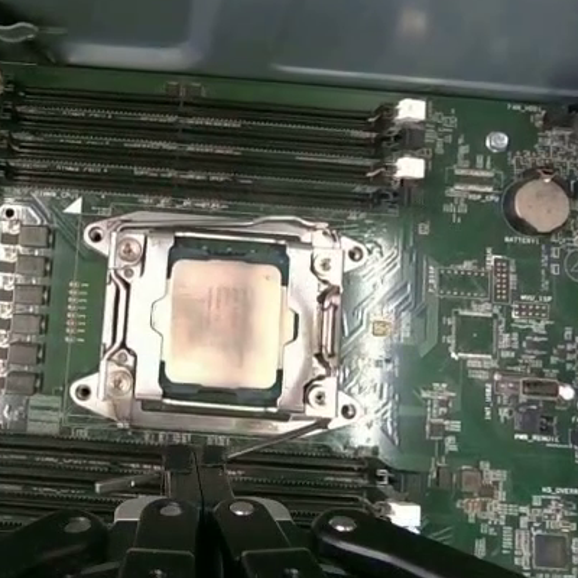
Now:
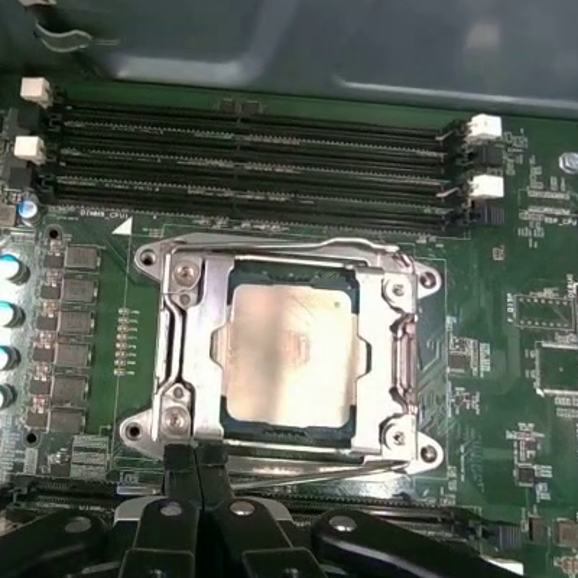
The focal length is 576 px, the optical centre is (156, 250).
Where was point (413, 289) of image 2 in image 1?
[340, 263]
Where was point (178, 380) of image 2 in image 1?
[122, 346]
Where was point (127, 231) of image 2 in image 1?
[77, 210]
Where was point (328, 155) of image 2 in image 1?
[266, 136]
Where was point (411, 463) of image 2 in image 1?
[332, 419]
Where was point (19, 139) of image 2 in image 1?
out of view
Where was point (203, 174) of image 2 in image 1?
[147, 155]
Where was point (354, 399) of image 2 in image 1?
[281, 363]
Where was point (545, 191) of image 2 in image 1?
[471, 169]
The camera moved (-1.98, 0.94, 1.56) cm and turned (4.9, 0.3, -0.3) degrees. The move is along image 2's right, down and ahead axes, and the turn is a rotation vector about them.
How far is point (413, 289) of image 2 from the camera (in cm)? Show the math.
In image 1: (340, 263)
Lens distortion: small
With the camera's turn undone = (340, 263) rotated by (-4.9, -0.3, 0.3) degrees = (338, 313)
Parallax in x = 338 - 413 = -75 px
Pixels from centre = 338 - 156 = 182 px
Depth = (focal length × move right - pixels from centre × move ahead) / parallax = (576 × (-1.98) - 182 × 1.56) / (-75) = (-1140.48 - 283.92) / (-75) = -1424.4 / (-75) = 19.0 cm
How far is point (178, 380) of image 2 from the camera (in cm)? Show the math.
In image 1: (122, 346)
Lens distortion: small
With the camera's turn undone = (122, 346) rotated by (-4.9, -0.3, 0.3) degrees = (118, 397)
Parallax in x = 118 - 178 = -60 px
Pixels from centre = 118 - 156 = -38 px
Depth = (focal length × move right - pixels from centre × move ahead) / parallax = (576 × (-1.98) - (-38) × 1.56) / (-60) = (-1140.48 - (-59.28)) / (-60) = -1081.2 / (-60) = 18.0 cm
